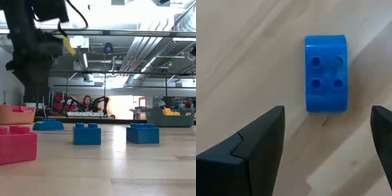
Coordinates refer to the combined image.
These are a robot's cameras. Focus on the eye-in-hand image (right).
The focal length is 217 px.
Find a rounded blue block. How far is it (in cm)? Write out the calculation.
Pixel: (325, 74)
Edges: (326, 35), (326, 112)
Apparent span = 112 - 35 = 77 px
Physical span ~ 6.1 cm
Distance from the camera = focal length * physical span / apparent span = 217 * 6.1 / 77 = 17.2 cm
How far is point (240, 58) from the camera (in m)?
0.185
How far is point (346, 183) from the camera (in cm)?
18.4
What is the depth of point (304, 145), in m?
0.185
